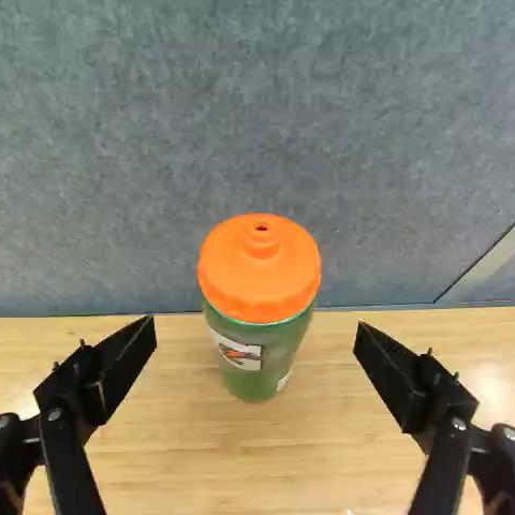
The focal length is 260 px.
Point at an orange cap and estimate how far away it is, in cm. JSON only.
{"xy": [260, 260], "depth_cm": 12.9}
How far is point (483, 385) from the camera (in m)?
0.29
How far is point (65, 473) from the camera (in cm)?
8.2
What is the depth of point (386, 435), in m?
0.26
